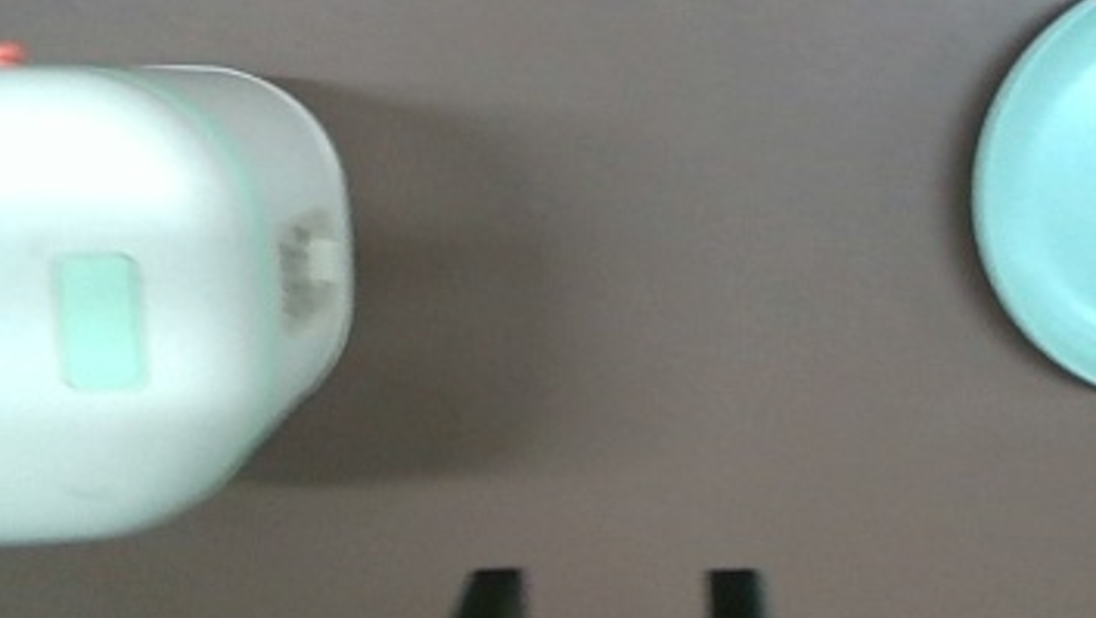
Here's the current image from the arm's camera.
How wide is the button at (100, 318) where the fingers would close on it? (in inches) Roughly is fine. Looks like 1 inch.
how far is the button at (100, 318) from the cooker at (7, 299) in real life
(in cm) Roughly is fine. Roughly 3 centimeters.
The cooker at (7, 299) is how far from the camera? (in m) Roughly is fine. Approximately 0.38 meters.
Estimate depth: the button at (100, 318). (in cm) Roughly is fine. I'd estimate 38 centimeters.
